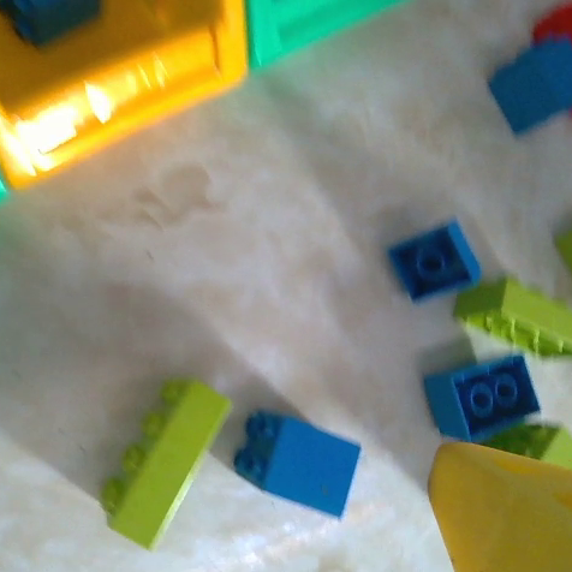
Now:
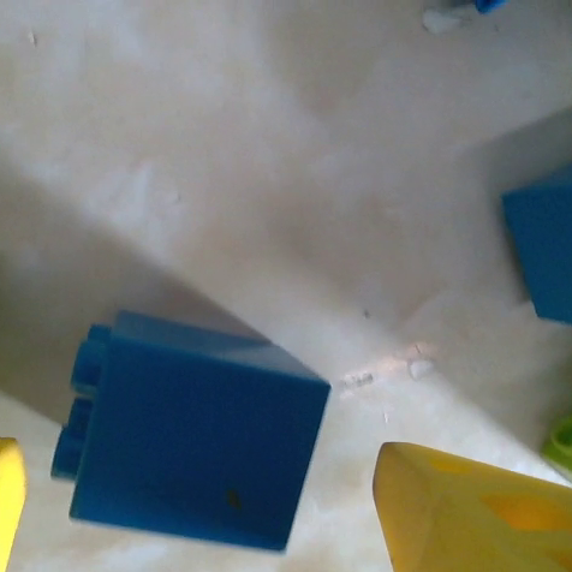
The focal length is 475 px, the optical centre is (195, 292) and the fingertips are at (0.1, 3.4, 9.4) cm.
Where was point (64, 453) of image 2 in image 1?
[245, 462]
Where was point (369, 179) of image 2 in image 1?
[366, 363]
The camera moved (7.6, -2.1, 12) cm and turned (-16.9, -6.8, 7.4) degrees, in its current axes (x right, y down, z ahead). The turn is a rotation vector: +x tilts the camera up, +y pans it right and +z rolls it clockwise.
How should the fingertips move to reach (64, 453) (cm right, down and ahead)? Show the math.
In image 1: (245, 462)
Lens distortion: small
With the camera's turn undone = (245, 462) rotated by (16.9, 6.8, -7.4) degrees = (311, 306)
Disparity in x = 311 - 64 = 247 px
Pixels from centre = 311 - 195 = 116 px
Depth = (focal length * move right - pixels from centre * move ahead) / disparity = (475 * 7.6 - 116 * 12) / 247 = (3610 - 1392) / 247 = 2218 / 247 = 9.0 cm
Right of the camera = (x - centre x) * depth / focal length = (64 - 195) * 9.0 / 475 = -2.5 cm
Down from the camera = (y - centre y) * depth / focal length = (453 - 292) * 9.0 / 475 = 3.1 cm
From the fingertips = (right, down, depth) - fingertips = (-2.5, 3.1, 9.0) - (0.1, 3.4, 9.4) = (-2.6, -0.3, -0.4) cm
If I closed now, would that point be between the fingertips? maybe
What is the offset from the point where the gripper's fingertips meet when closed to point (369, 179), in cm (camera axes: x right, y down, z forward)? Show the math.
In image 1: (366, 363)
Lens distortion: small
With the camera's turn undone = (366, 363) rotated by (16.9, 6.8, -7.4) degrees = (433, 194)
Disparity in x = 433 - 369 = 64 px
Pixels from centre = 433 - 195 = 238 px
Depth = (focal length * move right - pixels from centre * move ahead) / disparity = (475 * 7.6 - 238 * 12) / 64 = (3610 - 2856) / 64 = 754 / 64 = 11.8 cm
Right of the camera = (x - centre x) * depth / focal length = (369 - 195) * 11.8 / 475 = 4.3 cm
Down from the camera = (y - centre y) * depth / focal length = (179 - 292) * 11.8 / 475 = -2.8 cm
From the fingertips = (right, down, depth) - fingertips = (4.3, -2.8, 11.8) - (0.1, 3.4, 9.4) = (4.2, -6.2, 2.4) cm
If I closed now, would that point be between the fingertips? no
